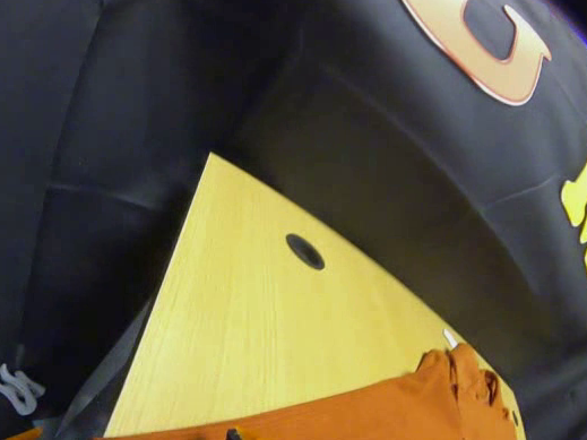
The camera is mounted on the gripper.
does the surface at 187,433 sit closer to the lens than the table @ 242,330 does Yes
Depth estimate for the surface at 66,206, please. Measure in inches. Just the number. 16.3
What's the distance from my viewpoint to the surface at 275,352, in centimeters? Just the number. 21.2
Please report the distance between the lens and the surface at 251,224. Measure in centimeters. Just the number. 35.5
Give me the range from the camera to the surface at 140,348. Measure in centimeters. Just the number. 14.4
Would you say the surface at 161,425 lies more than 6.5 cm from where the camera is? Yes
